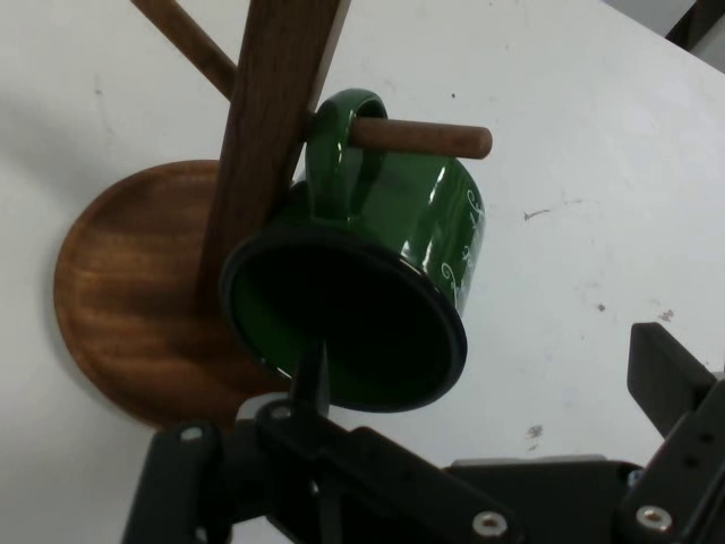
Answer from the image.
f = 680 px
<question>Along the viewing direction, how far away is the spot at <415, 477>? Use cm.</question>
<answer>10.5</answer>
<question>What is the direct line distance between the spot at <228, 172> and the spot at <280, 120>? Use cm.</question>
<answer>3.8</answer>
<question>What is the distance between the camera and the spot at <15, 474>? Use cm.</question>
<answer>27.0</answer>
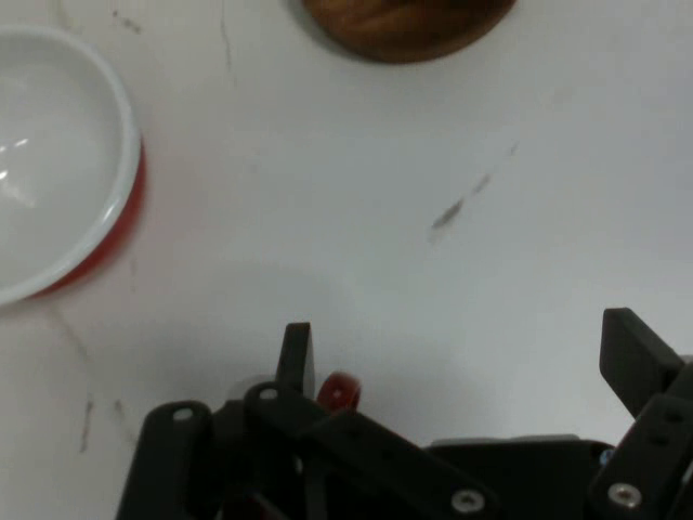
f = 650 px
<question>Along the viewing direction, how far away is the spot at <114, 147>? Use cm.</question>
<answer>34.8</answer>
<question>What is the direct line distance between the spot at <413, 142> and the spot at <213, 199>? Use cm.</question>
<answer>11.7</answer>
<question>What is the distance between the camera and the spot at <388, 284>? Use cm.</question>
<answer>34.9</answer>
